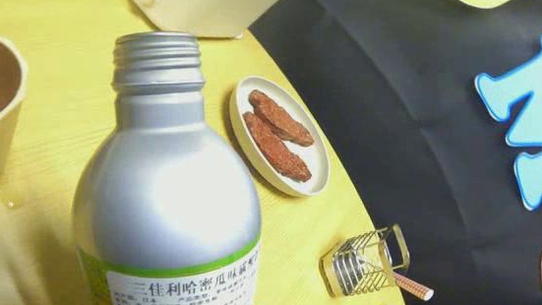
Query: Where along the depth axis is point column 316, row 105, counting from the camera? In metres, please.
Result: Approximately 0.710 m.
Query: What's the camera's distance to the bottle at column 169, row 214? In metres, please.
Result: That's 0.075 m.
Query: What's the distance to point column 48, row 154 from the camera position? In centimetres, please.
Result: Close to 22.6 cm.
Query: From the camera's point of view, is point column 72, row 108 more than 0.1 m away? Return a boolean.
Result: True
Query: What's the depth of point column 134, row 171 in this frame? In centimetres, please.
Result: Depth: 7.7 cm.
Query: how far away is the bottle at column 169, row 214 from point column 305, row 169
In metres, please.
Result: About 0.358 m.
